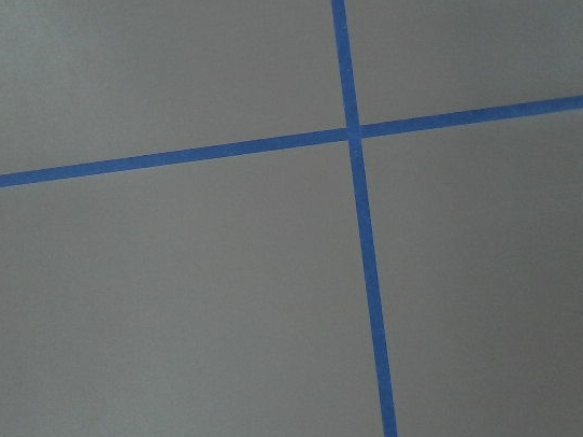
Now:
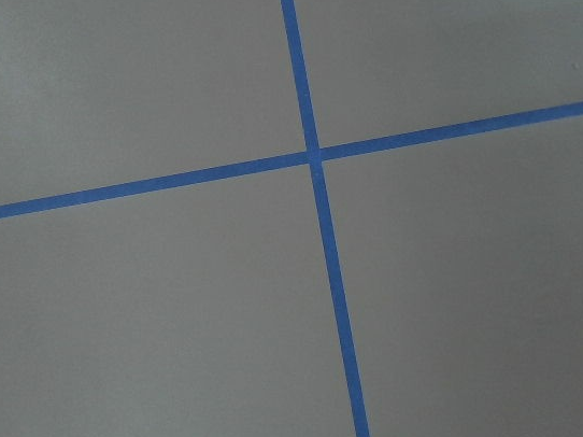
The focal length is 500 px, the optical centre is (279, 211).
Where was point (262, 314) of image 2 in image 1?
[294, 290]
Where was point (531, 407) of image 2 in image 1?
[563, 397]
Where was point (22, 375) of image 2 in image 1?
[52, 338]
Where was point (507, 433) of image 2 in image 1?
[536, 422]
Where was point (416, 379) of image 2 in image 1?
[447, 363]
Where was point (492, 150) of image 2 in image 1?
[537, 134]
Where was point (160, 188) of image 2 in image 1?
[196, 159]
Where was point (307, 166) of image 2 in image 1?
[346, 142]
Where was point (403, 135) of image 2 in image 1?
[447, 115]
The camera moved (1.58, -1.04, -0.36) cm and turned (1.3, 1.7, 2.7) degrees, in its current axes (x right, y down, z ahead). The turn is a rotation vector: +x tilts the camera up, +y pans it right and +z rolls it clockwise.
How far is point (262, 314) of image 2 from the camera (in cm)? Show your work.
Same point in image 1: (294, 290)
Lens distortion: small
Without the rotation = (294, 290) rotated by (-1.3, -1.7, -2.7) degrees = (283, 301)
Disparity in x = 283 - 262 = 21 px
Pixels from centre = 283 - 279 = 4 px
Depth = (focal length * move right - pixels from centre * move ahead) / disparity = (500 * 1.58 - 4 * (-0.36)) / 21 = (790 - (-1.44)) / 21 = 791.44 / 21 = 37.7 cm
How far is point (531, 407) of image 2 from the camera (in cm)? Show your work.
Same point in image 1: (563, 397)
Lens distortion: small
Without the rotation = (563, 397) rotated by (-1.3, -1.7, -2.7) degrees = (555, 394)
Disparity in x = 555 - 531 = 24 px
Pixels from centre = 555 - 279 = 276 px
Depth = (focal length * move right - pixels from centre * move ahead) / disparity = (500 * 1.58 - 276 * (-0.36)) / 24 = (790 - (-99.36)) / 24 = 889.36 / 24 = 37.1 cm
